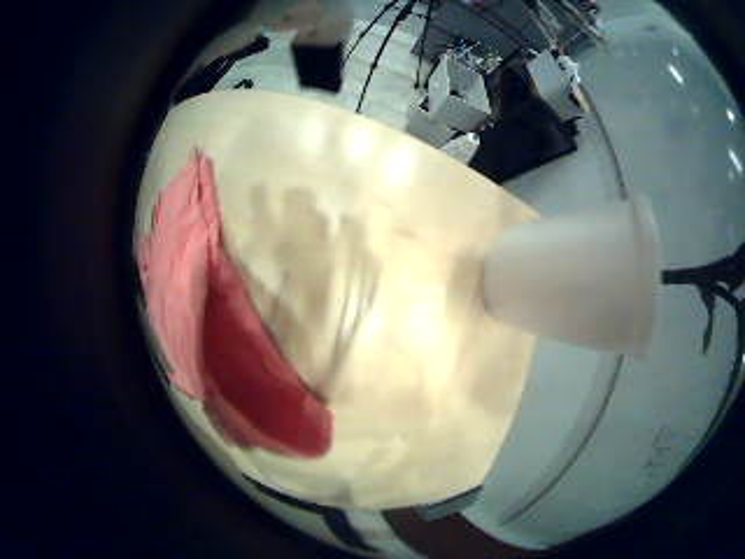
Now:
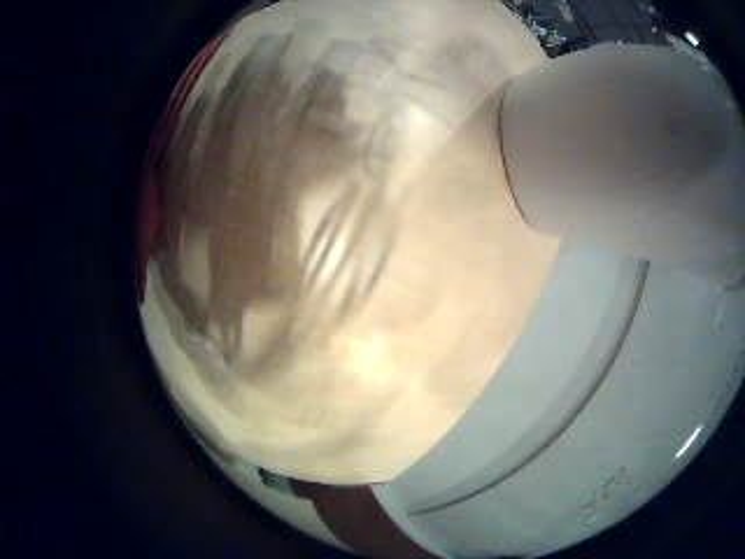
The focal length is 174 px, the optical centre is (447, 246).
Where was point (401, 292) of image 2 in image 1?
[467, 381]
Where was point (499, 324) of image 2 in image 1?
[513, 371]
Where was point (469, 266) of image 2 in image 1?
[489, 360]
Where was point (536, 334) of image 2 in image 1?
[560, 345]
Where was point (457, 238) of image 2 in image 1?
[481, 354]
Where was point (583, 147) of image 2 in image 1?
[521, 325]
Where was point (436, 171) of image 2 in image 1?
[467, 340]
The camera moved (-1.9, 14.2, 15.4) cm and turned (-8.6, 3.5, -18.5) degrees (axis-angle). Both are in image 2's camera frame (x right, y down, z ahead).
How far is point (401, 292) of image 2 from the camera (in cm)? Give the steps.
Same point in image 1: (467, 381)
Lens distortion: too large to triangulate
Estimated depth ≈ 9.8 cm
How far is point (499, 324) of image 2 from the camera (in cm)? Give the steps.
Same point in image 1: (513, 371)
Lens distortion: too large to triangulate
Estimated depth ≈ 16.3 cm
